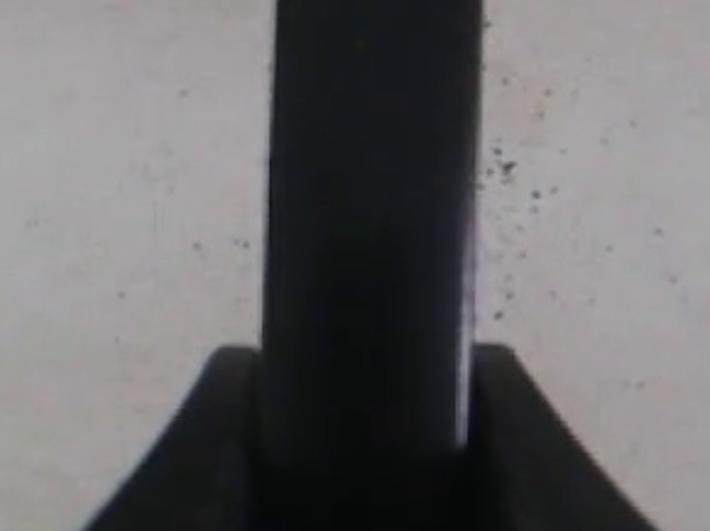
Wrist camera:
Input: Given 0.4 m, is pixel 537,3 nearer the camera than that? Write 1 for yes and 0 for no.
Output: 1
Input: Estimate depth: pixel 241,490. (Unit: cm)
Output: about 9.2 cm
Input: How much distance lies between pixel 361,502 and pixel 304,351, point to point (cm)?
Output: about 1.2 cm
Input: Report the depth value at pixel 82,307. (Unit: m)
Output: about 0.166 m
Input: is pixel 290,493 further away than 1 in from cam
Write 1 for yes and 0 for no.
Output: 1
